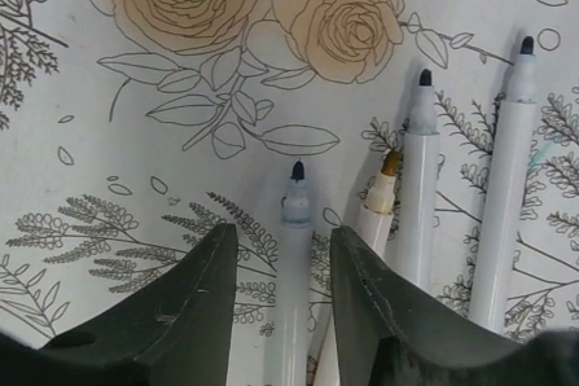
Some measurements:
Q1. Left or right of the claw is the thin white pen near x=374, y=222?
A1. right

